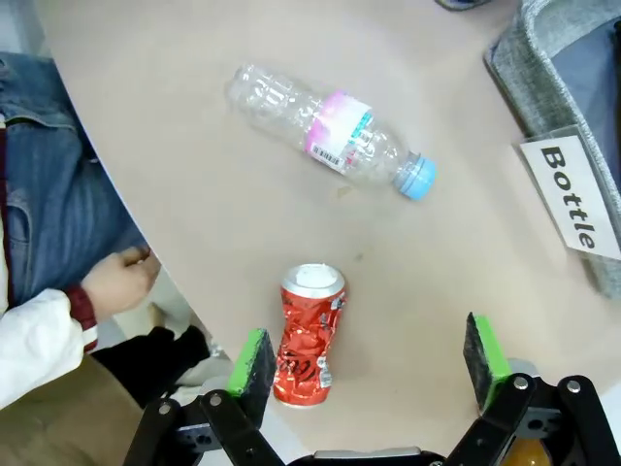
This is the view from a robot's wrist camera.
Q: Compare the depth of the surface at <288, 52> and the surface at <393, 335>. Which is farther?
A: The surface at <393, 335> is the more distant one.
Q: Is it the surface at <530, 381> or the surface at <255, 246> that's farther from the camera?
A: That would be the surface at <255, 246>.
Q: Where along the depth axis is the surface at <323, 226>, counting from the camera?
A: 306 mm from the camera.
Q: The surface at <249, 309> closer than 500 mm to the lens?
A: Yes.
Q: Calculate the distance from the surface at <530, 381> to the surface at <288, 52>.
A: My estimate is 295 mm.
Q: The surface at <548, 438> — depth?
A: 80 mm or so.
